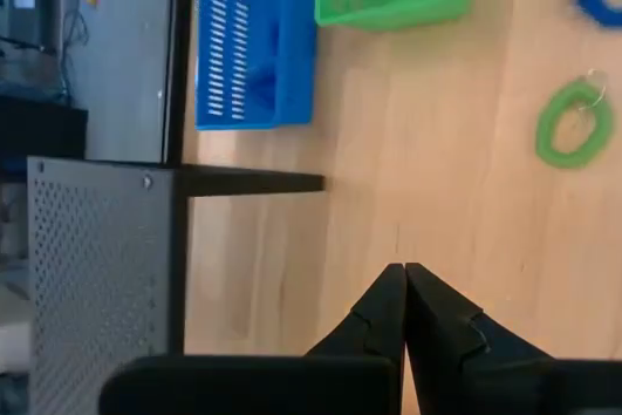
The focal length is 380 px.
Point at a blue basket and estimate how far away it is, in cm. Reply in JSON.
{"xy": [258, 33], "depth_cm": 39.1}
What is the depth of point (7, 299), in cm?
309.5
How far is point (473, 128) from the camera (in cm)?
28.5
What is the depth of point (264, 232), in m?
0.405
